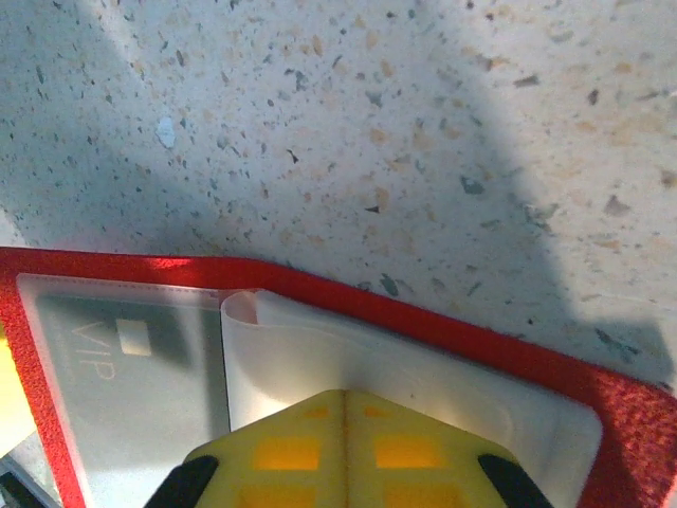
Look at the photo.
What depth does the camera see the spot at (x=530, y=393) at? Answer in a sentence.
The spot at (x=530, y=393) sits 7.2 cm from the camera.
What depth does the camera see the spot at (x=410, y=71) at? Answer in a sentence.
The spot at (x=410, y=71) sits 7.0 cm from the camera.
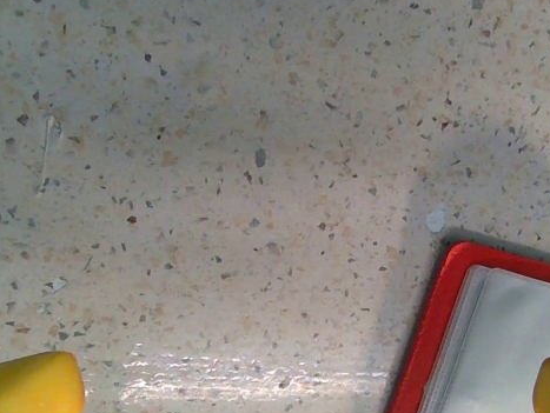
What depth does the camera see the spot at (x=2, y=244) at? Answer in a sentence.
The spot at (x=2, y=244) sits 12.9 cm from the camera.
What depth does the camera see the spot at (x=25, y=174) at? Answer in a sentence.
The spot at (x=25, y=174) sits 12.7 cm from the camera.
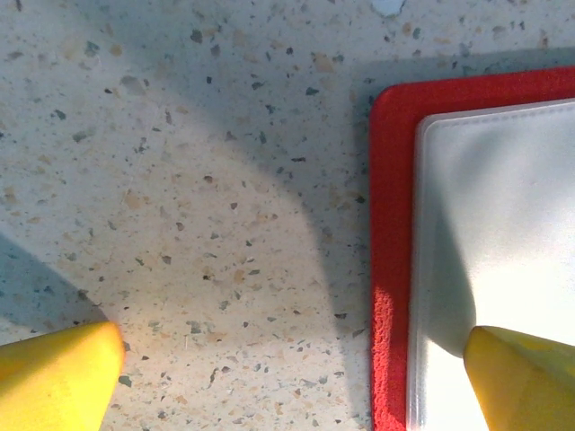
What depth does the camera see the spot at (x=351, y=206) at? Answer in a sentence.
The spot at (x=351, y=206) sits 8.5 cm from the camera.
What depth does the camera see the spot at (x=526, y=109) at? Answer in a sentence.
The spot at (x=526, y=109) sits 7.5 cm from the camera.
